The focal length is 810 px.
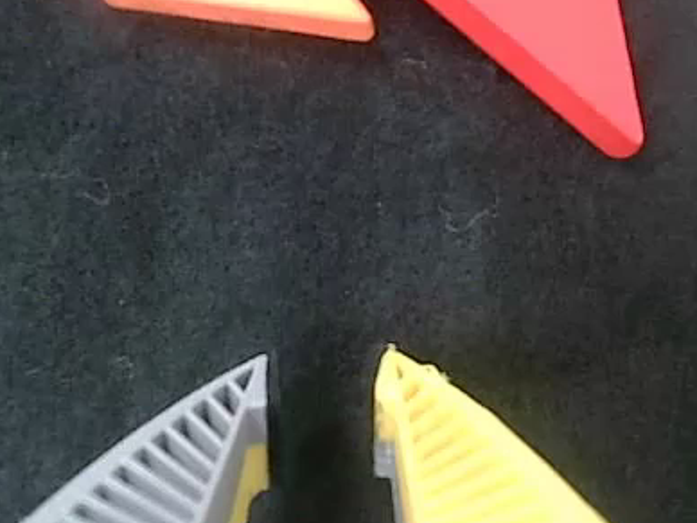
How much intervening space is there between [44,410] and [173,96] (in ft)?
0.20

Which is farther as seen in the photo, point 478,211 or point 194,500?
point 478,211

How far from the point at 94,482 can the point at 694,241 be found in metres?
0.10

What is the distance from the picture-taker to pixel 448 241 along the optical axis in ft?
0.46

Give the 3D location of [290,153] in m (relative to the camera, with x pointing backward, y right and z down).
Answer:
(-0.143, -0.010, -0.019)

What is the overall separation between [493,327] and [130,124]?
7.3 centimetres

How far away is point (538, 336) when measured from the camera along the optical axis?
5.47 inches

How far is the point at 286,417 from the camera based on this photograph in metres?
0.14

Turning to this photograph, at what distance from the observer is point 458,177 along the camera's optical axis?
0.465 ft

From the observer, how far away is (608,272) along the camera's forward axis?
14.0cm

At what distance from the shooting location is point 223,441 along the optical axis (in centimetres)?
10.7

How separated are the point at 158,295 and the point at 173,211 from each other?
15mm

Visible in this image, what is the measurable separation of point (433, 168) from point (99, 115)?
0.06m

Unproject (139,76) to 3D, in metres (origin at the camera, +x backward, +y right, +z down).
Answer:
(-0.146, -0.038, -0.034)

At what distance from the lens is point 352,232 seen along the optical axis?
142 millimetres

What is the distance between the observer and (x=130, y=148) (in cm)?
14.5

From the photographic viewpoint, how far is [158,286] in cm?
14.2

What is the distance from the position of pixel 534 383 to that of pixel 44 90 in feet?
0.33

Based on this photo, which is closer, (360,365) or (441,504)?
(441,504)

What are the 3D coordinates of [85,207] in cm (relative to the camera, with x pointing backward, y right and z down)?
(-14.4, -4.7, -1.0)
